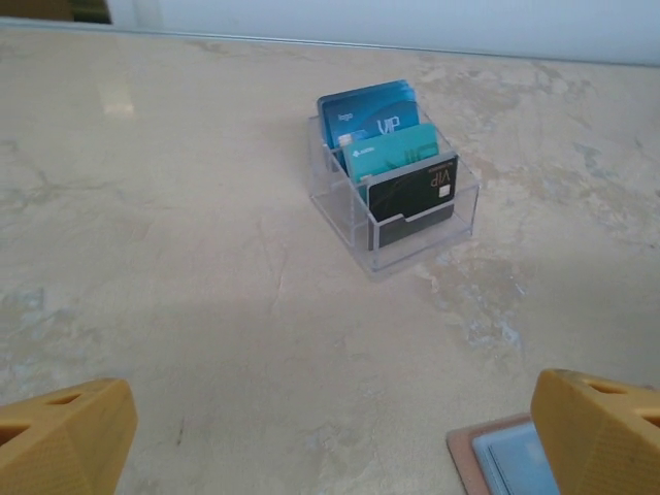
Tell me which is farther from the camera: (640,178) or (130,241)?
(640,178)

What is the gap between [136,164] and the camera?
1.112ft

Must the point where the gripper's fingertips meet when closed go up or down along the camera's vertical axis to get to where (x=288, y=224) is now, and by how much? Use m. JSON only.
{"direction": "up", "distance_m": 0.051}

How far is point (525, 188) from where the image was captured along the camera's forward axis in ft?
1.279

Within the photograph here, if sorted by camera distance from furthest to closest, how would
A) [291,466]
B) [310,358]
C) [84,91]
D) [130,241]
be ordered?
[84,91], [130,241], [310,358], [291,466]

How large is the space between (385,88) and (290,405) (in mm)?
245

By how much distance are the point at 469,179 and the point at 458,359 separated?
0.186m

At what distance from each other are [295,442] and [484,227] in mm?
235

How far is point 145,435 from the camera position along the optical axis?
216mm

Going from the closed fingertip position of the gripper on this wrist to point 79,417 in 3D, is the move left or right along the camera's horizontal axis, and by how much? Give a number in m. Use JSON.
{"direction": "left", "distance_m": 0.048}

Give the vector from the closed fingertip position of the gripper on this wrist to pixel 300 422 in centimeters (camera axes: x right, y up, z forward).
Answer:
(-1.5, -6.8, 13.8)

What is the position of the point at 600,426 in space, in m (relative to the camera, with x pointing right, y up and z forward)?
(0.050, -0.033, 0.072)

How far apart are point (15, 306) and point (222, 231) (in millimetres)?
138

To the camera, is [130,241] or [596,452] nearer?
[596,452]

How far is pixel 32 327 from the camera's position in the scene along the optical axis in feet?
0.797

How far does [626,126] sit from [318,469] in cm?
53.7

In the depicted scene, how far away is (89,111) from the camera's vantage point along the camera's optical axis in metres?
0.372

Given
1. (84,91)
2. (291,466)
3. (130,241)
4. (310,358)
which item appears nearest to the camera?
(291,466)

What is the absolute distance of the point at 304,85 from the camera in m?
0.447

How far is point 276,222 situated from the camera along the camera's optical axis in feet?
1.051

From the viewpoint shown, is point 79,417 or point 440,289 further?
point 440,289

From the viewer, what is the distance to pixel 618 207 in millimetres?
392

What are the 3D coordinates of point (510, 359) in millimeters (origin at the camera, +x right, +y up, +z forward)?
(127, -79, 275)

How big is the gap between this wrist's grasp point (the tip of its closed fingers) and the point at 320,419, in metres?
0.156

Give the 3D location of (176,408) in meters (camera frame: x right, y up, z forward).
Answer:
(-0.085, -0.093, 0.227)

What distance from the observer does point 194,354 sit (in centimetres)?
24.7

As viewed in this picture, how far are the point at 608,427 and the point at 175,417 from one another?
0.214 meters
